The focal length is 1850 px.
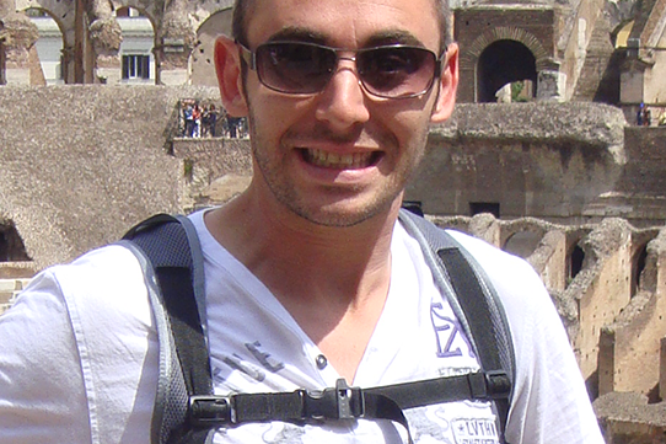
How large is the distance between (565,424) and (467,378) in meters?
0.29

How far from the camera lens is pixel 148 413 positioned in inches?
119

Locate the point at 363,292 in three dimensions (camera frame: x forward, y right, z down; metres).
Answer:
(3.33, 0.05, 0.13)

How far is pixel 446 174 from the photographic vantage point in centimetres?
3135

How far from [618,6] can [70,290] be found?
3335cm

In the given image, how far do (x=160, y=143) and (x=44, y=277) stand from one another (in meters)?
28.2

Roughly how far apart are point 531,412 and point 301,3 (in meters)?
0.85

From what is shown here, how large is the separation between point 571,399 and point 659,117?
2979 cm

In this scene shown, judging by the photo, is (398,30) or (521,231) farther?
(521,231)

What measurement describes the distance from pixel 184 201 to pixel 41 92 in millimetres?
3474

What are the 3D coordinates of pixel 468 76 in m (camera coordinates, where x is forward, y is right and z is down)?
(34.59, 2.54, -2.70)

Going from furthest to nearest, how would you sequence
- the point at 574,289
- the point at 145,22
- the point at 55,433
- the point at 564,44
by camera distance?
the point at 145,22
the point at 564,44
the point at 574,289
the point at 55,433

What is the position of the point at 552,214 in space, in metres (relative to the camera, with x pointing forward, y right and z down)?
(30.93, 3.68, -0.12)

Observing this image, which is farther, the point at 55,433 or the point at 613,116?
the point at 613,116

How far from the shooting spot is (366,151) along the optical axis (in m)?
3.26

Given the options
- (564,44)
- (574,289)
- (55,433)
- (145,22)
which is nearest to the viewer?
(55,433)

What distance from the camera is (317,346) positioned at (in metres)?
3.20

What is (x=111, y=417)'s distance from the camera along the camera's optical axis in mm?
3003

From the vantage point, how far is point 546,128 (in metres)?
30.8

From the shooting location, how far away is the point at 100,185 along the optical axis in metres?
29.7

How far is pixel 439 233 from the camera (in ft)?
11.7

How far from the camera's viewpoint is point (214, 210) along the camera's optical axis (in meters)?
3.47

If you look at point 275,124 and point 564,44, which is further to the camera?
point 564,44
